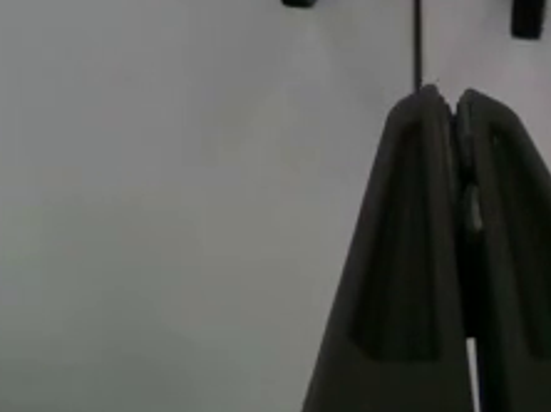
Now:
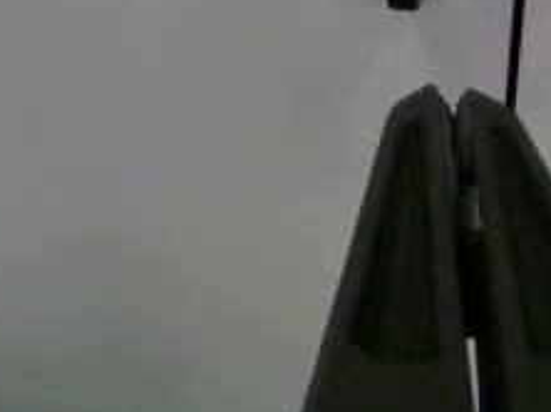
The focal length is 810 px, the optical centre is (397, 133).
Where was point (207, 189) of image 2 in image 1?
[133, 187]
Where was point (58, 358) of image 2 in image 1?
[6, 355]
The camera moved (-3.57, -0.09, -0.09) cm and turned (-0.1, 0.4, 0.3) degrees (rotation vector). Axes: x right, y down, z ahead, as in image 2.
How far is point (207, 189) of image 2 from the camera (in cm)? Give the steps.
Same point in image 1: (133, 187)
Lens distortion: small
Corrected for the turn = (133, 187) rotated by (0.1, -0.4, -0.3) degrees = (127, 187)
Shift in x = 127 - 207 = -80 px
Pixels from centre = 127 - 397 = -270 px
Depth = (focal length * move right - pixels from centre * move ahead) / shift = (810 * (-3.57) - (-270) * (-0.09)) / (-80) = (-2891.7 - 24.3) / (-80) = -2916 / (-80) = 36.5 cm
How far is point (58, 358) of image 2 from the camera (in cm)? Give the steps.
Same point in image 1: (6, 355)
Lens distortion: small
Corrected for the turn = (6, 355) rotated by (0.1, -0.4, -0.3) degrees = (0, 356)
Shift in x = 0 - 58 = -58 px
Pixels from centre = 0 - 397 = -397 px
Depth = (focal length * move right - pixels from centre * move ahead) / shift = (810 * (-3.57) - (-397) * (-0.09)) / (-58) = (-2891.7 - 35.73) / (-58) = -2927.43 / (-58) = 50.5 cm
